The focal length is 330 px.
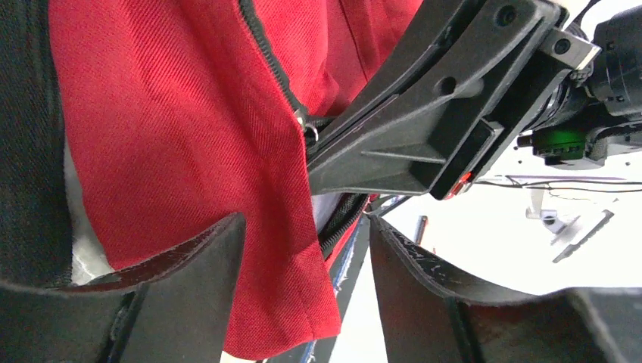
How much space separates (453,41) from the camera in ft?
0.479

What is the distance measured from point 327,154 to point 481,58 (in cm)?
7.4

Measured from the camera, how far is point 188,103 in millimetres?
123

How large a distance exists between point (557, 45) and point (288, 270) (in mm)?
151

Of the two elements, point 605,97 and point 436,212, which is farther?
point 436,212

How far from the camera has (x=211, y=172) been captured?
0.442 feet

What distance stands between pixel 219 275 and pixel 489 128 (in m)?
0.134

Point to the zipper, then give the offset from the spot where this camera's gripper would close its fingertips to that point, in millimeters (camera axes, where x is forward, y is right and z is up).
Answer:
(265, 53), offset (-37, -13, 62)

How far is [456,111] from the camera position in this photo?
0.154m

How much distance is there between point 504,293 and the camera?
0.185 ft

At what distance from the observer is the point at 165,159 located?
0.417 ft

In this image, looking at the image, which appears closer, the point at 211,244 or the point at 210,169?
the point at 211,244

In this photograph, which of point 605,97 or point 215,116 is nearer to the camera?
point 215,116

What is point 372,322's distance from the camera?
496 millimetres

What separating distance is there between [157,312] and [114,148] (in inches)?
3.26

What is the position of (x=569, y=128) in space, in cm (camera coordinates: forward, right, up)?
(22.9, 17.7, 3.9)

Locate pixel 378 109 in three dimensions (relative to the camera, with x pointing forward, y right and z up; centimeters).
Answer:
(14.9, 2.6, 3.4)

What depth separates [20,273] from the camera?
0.130 meters
